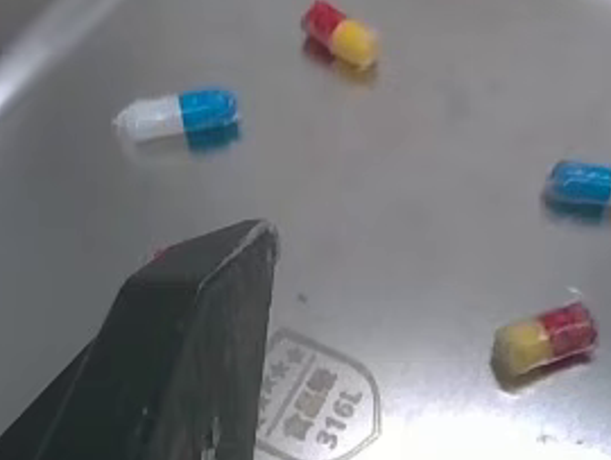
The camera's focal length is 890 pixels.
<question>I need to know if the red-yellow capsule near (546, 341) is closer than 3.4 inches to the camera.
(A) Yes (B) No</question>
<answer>(B)</answer>
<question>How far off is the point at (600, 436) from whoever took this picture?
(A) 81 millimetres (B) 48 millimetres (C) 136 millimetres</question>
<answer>(C)</answer>
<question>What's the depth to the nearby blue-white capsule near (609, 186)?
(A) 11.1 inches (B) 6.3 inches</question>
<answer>(B)</answer>
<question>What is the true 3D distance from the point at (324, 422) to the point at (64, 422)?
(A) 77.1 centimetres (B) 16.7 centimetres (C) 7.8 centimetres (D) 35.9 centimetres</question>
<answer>(C)</answer>
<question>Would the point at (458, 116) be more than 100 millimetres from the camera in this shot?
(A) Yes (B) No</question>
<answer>(A)</answer>
